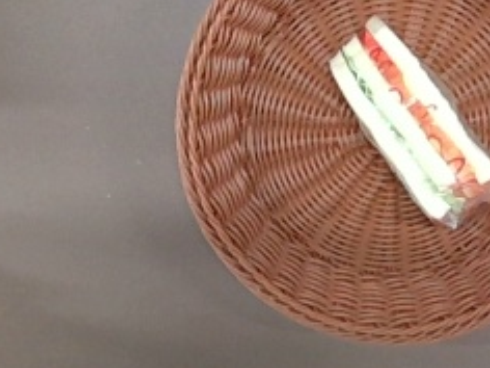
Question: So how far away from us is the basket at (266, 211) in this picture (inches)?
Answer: 23.5

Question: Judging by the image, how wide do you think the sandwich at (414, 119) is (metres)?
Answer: 0.051

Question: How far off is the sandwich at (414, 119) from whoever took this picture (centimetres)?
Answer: 49.1

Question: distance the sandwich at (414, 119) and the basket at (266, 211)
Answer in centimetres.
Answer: 15.0

